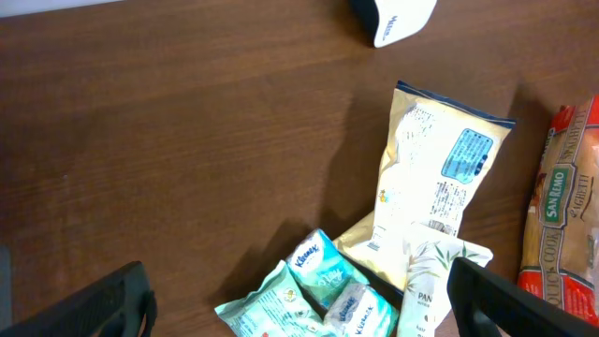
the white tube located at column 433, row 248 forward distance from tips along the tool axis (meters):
0.166
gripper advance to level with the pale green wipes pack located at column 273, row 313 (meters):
0.127
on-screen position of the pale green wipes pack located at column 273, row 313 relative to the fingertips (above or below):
below
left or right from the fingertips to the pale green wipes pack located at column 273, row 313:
left
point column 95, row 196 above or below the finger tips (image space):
above
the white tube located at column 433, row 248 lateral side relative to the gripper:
right
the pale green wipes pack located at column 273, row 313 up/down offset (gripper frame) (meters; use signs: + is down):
0.177
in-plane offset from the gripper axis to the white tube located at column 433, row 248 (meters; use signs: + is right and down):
(0.133, 0.132)
